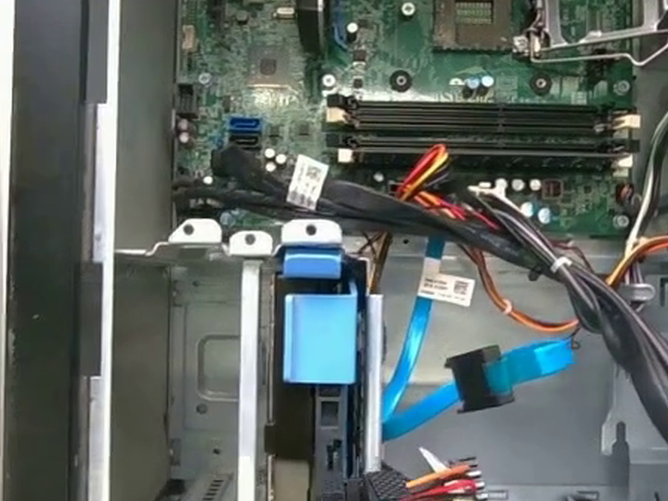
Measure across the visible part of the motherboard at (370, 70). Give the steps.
True size ≈ 24.3 cm
Opposite edges: (179, 69), (633, 73)
Size in pixels = √((633 - 179)² + (73 - 69)²) = 454 px
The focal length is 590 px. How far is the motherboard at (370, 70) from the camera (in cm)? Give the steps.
Depth = focal length × true size / size in pixels = 590 × 24.3 / 454 = 31.6 cm
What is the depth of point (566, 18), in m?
0.315
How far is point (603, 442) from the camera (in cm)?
27.1
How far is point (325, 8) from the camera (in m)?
0.261
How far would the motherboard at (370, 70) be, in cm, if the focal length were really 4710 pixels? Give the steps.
Depth = focal length × true size / size in pixels = 4710 × 24.3 / 454 = 252.1 cm
